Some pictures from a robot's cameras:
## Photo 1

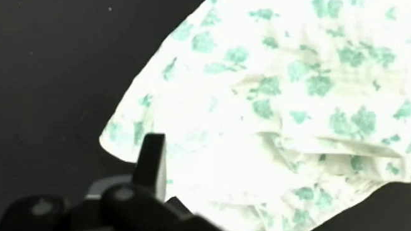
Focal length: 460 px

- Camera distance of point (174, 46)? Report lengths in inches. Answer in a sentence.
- I'd say 9.8 inches.
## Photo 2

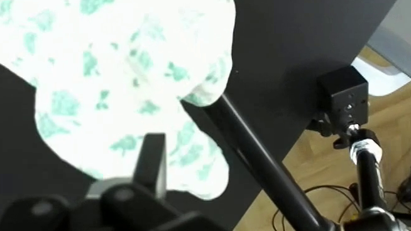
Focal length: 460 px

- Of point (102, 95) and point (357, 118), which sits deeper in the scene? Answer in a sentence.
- Point (357, 118) is deeper.
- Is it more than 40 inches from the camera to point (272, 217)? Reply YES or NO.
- YES
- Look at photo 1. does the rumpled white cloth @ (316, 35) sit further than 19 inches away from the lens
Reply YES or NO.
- NO
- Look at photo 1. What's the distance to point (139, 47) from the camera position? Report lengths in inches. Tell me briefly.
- About 10.1 inches.
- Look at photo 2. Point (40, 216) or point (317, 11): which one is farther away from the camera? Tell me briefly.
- Probably point (317, 11).
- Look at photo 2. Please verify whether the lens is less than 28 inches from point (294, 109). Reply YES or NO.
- YES
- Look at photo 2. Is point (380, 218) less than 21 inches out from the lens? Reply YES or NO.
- YES
